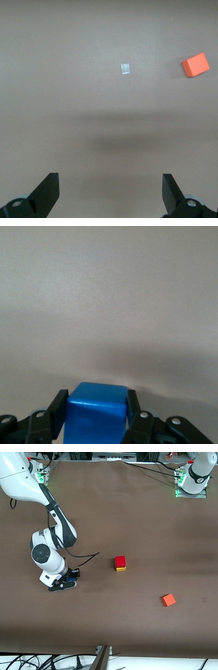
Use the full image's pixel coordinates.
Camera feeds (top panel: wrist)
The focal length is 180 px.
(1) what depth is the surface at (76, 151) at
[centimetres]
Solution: That's 58 centimetres.
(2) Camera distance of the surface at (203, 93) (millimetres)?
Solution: Approximately 516 millimetres.
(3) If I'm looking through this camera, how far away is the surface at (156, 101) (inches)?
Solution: Approximately 21 inches.
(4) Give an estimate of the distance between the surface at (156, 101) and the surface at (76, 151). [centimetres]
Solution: That's roughly 30 centimetres.
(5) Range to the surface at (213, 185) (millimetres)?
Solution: 554 millimetres, roughly.
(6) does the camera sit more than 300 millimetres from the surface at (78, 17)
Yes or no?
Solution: yes
